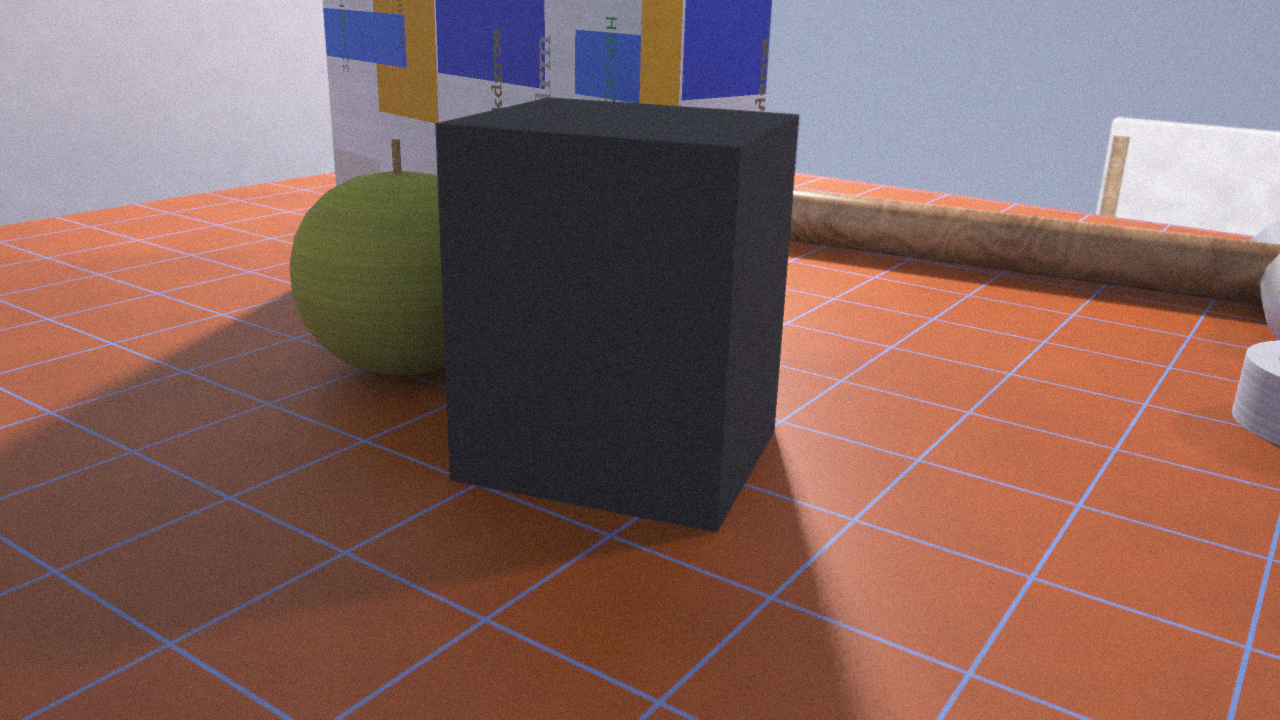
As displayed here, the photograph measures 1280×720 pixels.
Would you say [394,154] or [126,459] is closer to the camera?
[126,459]

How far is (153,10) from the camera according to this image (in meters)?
0.697

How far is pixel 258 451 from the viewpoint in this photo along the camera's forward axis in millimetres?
270

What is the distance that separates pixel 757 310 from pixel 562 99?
8.2 cm

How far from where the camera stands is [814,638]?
200 millimetres

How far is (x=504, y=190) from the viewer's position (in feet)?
0.745

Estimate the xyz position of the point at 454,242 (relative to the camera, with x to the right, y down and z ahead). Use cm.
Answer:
(-4.2, -2.7, 23.6)

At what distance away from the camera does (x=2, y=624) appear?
0.647 ft

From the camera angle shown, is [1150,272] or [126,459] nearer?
[126,459]

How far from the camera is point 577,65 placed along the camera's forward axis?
303mm

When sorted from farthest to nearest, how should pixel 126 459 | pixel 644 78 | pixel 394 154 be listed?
pixel 394 154, pixel 644 78, pixel 126 459

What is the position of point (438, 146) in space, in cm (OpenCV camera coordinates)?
(-4.4, -4.7, 22.9)

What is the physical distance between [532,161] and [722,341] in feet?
0.184

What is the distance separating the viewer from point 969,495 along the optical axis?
25.8cm

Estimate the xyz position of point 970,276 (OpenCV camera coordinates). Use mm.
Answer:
(144, -36, 453)

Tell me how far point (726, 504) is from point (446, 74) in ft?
0.635

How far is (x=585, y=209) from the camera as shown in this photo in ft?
0.729

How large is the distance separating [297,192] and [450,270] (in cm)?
38.2

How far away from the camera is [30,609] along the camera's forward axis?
20.2 cm

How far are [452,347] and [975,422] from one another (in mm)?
154

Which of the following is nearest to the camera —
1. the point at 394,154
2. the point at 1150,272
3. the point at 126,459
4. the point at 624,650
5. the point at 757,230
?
the point at 624,650

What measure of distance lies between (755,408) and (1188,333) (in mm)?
216
